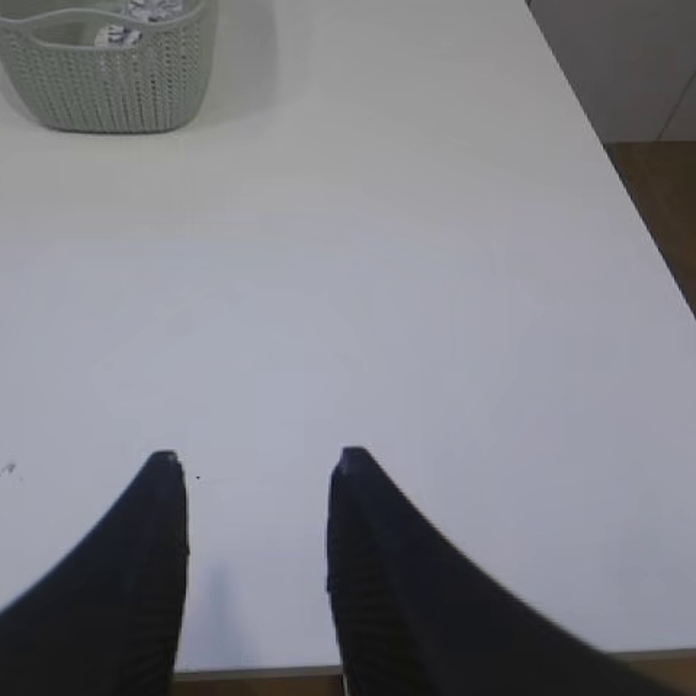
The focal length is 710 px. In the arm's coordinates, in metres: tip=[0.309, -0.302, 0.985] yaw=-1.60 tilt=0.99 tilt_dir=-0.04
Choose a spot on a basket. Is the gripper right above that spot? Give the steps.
Basket: at (98, 67)
Going straight down, the gripper lands at: (238, 653)
Gap right in the image ≈ -0.090 m
Gap up in the image ≈ 0.344 m
Image right, in the arm's axes = (cos(yaw), sin(yaw)) = (cos(-1.60), sin(-1.60)) = (-0.029, -1.000)
Image up, in the arm's axes = (-sin(yaw), cos(yaw)) = (1.000, -0.029)
Move = gap right × image right + gap up × image up = -0.090 × (-0.029, -1.000) + 0.344 × (1.000, -0.029) = (0.347, 0.080) m
Target = tip + move = (0.309, -0.302) + (0.347, 0.080) = (0.656, -0.222) m
Length of the move = √(0.347² + 0.080²) = 0.356 m
Lined up (within 0.02 m)? 0.356 ≥ 0.02, so no
